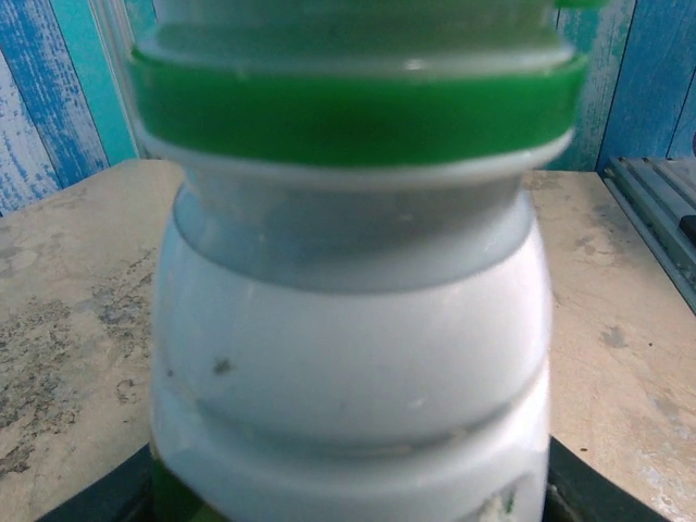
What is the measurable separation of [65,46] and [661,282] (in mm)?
770

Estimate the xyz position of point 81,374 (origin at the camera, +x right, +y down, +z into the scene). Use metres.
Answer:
(-0.174, 0.073, 0.272)

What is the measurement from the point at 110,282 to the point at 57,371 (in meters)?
0.11

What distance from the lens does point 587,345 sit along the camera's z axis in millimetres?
270

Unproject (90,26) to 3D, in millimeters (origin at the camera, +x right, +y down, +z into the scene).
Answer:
(-390, -354, 632)

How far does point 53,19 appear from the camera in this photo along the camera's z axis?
579mm

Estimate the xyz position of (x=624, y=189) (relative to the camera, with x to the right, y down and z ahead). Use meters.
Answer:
(0.330, -0.086, 0.505)

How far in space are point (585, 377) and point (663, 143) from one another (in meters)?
0.47

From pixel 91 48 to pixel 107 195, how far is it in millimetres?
258

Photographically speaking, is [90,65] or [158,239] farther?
[90,65]

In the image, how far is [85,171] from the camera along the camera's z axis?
641 mm

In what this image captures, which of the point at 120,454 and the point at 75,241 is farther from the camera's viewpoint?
the point at 75,241

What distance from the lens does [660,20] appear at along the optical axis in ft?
1.61

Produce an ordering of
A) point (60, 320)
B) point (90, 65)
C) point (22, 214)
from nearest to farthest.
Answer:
point (60, 320) < point (22, 214) < point (90, 65)

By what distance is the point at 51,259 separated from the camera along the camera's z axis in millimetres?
411

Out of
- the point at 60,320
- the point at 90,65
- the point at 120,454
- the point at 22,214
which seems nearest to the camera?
the point at 120,454

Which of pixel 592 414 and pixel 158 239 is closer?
pixel 592 414

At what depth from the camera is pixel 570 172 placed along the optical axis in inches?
21.20

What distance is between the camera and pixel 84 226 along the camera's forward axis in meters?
0.47

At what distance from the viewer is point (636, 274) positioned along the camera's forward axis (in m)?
0.33

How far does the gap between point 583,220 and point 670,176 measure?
186 millimetres

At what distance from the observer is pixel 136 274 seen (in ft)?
1.24

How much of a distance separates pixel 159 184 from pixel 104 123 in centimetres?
18.9
